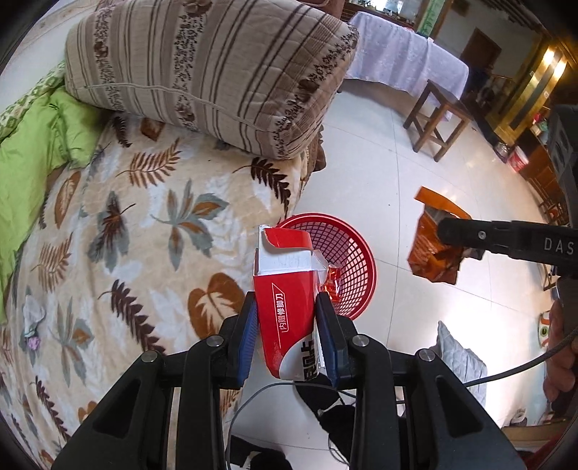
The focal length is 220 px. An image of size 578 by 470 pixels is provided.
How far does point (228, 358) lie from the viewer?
7.2 centimetres

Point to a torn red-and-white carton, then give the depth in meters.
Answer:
(285, 307), 0.109 meters

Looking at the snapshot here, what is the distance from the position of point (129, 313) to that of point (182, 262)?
13.5 centimetres

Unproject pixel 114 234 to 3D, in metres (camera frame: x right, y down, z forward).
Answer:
(-0.343, -0.013, 0.342)

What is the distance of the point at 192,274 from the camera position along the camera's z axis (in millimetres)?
337

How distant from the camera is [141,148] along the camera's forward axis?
444 mm

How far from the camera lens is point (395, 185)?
3.606ft

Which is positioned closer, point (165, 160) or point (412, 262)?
point (412, 262)

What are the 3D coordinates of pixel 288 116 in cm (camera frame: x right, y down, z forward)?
(0.1, -21.0, 33.4)

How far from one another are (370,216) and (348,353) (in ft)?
3.229

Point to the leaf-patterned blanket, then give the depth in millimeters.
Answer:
(119, 231), 346 millimeters

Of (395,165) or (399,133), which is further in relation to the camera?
(399,133)

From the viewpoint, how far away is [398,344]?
0.739 meters

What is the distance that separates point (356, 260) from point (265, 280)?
0.347m

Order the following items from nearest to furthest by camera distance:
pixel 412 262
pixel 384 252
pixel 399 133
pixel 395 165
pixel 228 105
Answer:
pixel 412 262
pixel 228 105
pixel 384 252
pixel 395 165
pixel 399 133

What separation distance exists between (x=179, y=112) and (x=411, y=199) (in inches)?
45.39

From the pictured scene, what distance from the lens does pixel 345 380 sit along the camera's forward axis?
0.064m

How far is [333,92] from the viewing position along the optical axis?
1.043 ft

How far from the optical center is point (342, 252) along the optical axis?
1.498 feet
